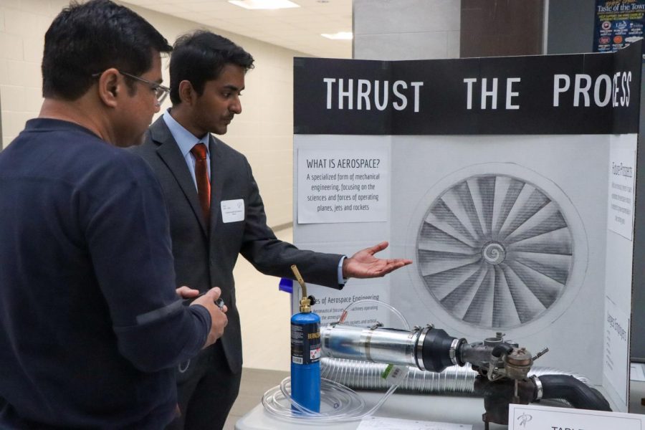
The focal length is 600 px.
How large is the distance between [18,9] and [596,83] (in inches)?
166

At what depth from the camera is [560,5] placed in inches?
89.1

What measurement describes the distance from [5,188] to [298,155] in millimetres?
823

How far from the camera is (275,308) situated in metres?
4.82

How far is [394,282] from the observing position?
1.71m

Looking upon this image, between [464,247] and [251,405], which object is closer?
[464,247]

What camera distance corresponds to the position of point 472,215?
5.43 feet

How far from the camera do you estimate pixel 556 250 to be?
1.60m

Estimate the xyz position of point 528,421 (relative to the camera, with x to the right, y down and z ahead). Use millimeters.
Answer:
(360, 361, 1050)

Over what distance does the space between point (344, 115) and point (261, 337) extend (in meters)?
2.74

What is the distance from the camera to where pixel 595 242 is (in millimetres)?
1573

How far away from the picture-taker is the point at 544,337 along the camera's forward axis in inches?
64.4

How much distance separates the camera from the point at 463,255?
166 centimetres

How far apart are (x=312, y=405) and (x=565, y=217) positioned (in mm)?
839

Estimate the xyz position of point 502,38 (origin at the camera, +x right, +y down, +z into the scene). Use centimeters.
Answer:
(65, -64, 218)

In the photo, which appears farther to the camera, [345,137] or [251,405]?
[251,405]

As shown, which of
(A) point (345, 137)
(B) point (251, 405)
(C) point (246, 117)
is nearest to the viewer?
(A) point (345, 137)

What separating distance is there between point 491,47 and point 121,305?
5.84 ft

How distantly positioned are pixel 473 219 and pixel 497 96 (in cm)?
34

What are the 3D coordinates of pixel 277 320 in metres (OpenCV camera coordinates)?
(-0.33, 0.79, 4.49)

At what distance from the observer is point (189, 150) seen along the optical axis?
1.59 meters

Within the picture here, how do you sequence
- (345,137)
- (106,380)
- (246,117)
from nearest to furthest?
(106,380), (345,137), (246,117)

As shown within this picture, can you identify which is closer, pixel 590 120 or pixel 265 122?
pixel 590 120
